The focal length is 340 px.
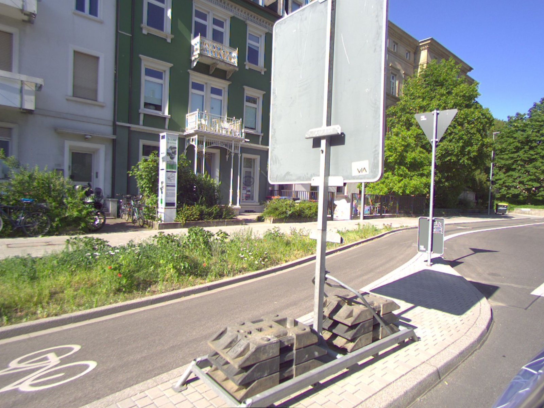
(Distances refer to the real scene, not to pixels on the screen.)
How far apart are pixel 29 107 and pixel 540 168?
170 feet

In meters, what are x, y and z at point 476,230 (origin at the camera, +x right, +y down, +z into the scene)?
(10.61, 1.31, 17.88)

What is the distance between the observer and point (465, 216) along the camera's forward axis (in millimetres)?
28815

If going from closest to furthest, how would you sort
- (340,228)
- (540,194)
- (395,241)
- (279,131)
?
(279,131) < (395,241) < (340,228) < (540,194)

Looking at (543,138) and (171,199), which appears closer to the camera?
(171,199)

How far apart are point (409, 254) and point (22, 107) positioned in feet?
46.1

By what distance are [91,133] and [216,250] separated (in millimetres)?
10456

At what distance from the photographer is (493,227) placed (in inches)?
806

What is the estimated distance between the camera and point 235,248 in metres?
7.21

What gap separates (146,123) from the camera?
16377mm

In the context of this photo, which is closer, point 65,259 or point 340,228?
point 65,259

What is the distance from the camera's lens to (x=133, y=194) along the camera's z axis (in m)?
16.1

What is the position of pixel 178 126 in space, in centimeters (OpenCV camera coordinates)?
(-492, -388, 1751)

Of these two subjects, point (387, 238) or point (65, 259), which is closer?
point (65, 259)

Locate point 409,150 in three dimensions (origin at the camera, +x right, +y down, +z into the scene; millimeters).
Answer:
(9962, -3750, 24816)

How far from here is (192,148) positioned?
18.1 m

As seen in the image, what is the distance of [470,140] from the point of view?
84.0 feet

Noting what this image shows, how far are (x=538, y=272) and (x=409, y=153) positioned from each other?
18.1 m

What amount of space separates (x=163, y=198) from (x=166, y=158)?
1.48 meters

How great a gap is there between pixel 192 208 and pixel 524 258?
1082 centimetres

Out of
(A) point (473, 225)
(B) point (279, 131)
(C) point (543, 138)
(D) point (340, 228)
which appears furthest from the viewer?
(C) point (543, 138)

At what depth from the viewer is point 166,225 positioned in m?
12.3

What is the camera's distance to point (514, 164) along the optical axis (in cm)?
4588
